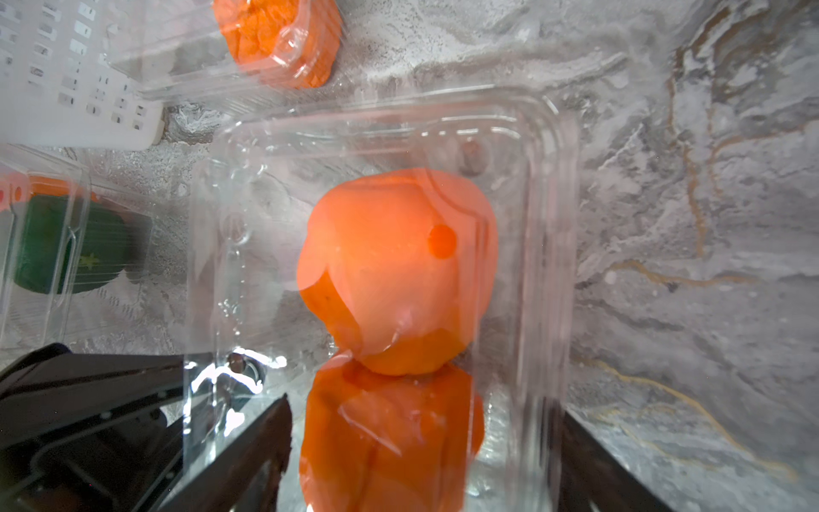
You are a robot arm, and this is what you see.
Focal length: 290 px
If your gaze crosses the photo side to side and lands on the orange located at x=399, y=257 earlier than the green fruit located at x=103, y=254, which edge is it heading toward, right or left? left
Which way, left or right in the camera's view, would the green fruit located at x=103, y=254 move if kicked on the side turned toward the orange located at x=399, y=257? left
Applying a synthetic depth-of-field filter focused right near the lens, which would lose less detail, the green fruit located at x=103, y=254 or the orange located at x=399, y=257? the orange
